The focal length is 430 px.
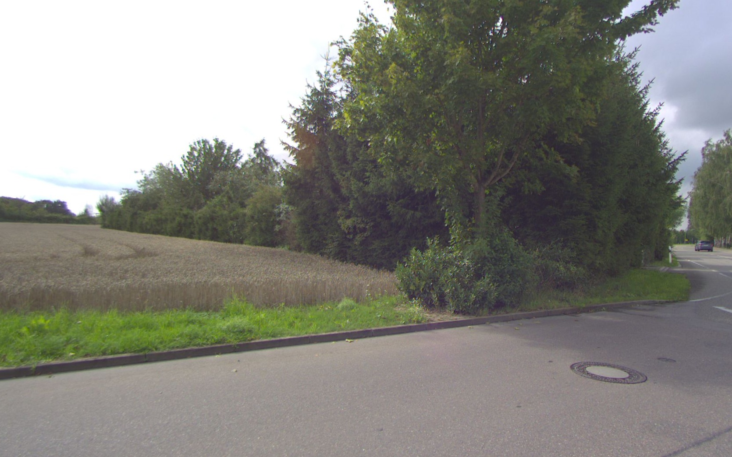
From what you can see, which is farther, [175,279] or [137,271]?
[137,271]

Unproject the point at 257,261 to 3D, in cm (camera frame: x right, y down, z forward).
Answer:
(-329, 96, 1315)

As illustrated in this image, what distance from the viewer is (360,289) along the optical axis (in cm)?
925

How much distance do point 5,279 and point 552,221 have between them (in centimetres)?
1145

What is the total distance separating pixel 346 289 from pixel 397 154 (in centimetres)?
291

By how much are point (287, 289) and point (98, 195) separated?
7816cm

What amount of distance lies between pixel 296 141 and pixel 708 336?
17.7m

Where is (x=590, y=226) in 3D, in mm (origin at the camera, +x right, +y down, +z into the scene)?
(5918, -47, 11164)

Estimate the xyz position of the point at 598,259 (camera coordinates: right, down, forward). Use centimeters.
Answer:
(635, 81, 1151)

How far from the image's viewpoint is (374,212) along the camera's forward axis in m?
15.9

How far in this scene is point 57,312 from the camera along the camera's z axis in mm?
5981

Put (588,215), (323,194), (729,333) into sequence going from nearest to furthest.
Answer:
1. (729,333)
2. (588,215)
3. (323,194)

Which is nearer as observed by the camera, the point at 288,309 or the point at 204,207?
the point at 288,309

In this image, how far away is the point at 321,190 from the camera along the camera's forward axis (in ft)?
67.7

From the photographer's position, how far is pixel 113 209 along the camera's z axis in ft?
211

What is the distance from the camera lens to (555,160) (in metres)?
9.80

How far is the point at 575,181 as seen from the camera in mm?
10959

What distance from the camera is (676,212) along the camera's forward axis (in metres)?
42.6

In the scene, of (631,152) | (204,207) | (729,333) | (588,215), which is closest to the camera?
(729,333)

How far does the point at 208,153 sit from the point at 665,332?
42.5 metres

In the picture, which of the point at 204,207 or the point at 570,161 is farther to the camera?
the point at 204,207

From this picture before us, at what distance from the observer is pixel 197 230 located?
1323 inches

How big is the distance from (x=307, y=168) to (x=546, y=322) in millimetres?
14648
